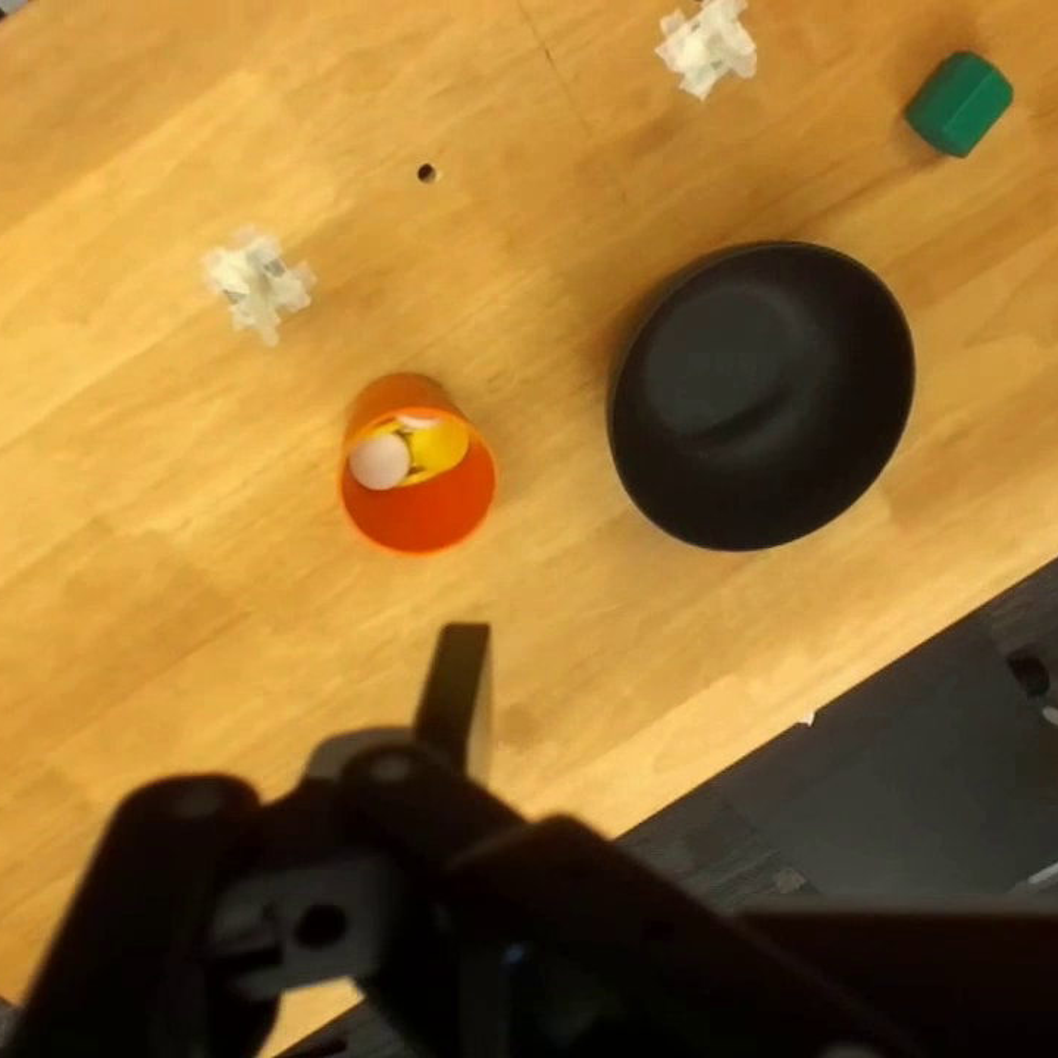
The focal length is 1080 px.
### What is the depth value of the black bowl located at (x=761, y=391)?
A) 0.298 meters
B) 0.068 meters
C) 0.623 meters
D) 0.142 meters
C)

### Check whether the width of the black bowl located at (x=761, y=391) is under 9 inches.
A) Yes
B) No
A)

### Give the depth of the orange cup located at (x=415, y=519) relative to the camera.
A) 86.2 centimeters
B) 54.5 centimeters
B)

